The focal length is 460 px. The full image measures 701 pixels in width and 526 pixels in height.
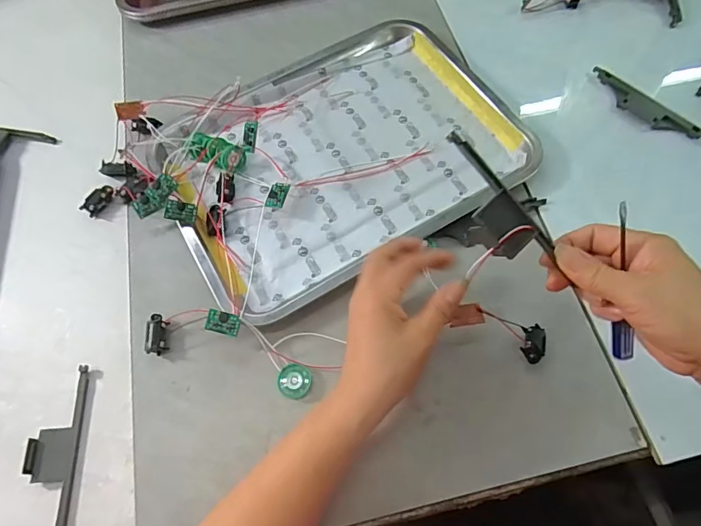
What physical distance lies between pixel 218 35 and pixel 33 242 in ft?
1.113

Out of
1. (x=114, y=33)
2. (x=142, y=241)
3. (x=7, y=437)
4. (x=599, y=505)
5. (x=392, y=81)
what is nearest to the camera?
(x=7, y=437)

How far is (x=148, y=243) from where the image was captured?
0.454 metres

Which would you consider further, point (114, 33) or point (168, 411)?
point (114, 33)

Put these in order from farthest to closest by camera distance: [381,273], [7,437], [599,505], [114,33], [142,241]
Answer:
[599,505] > [114,33] > [142,241] > [7,437] > [381,273]

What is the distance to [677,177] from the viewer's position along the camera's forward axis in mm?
462

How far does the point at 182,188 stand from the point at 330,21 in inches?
11.86

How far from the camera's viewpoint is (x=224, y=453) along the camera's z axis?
0.372 meters

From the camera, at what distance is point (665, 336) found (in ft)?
0.882

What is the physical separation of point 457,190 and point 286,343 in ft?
0.743

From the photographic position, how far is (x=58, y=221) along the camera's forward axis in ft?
1.549

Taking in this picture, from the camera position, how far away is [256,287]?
42.7 cm

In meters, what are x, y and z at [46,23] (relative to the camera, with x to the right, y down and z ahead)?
(-0.388, -0.305, 0.581)

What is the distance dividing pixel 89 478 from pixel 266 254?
23.4 cm

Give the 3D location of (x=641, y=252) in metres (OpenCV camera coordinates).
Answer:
(0.184, -0.007, 0.289)

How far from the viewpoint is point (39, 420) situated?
0.385m

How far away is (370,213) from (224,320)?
0.175 m

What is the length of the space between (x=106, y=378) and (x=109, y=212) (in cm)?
17.2

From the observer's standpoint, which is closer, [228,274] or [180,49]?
[228,274]

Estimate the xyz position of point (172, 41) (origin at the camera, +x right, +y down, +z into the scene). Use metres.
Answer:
(-0.227, -0.283, 0.582)

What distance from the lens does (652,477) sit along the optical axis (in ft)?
1.535

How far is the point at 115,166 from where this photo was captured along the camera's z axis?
0.478 meters

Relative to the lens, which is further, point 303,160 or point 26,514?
point 303,160
